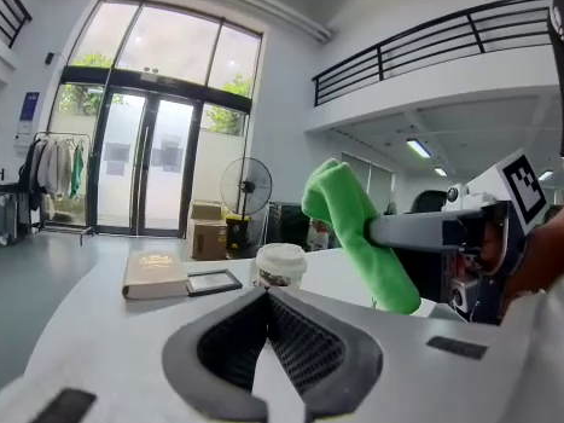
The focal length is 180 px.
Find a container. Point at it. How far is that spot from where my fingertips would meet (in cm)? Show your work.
Where the fingertips would meet: pixel (277, 280), depth: about 11.0 cm
Container: pixel (280, 265), depth: about 27.0 cm
Forward = object depth - fingertip depth = 27.0 - 11.0 = 16.0 cm
Right of the fingertips: about 1.7 cm
Down from the fingertips: about 5.2 cm
Distance = sqrt(forward^2 + right^2 + down^2) = sqrt(16.0^2 + 1.7^2 + 5.2^2) = 16.9 cm
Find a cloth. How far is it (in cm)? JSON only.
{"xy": [355, 233], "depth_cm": 14.4}
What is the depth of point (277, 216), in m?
2.794
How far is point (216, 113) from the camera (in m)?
3.120
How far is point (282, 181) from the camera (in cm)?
350.4
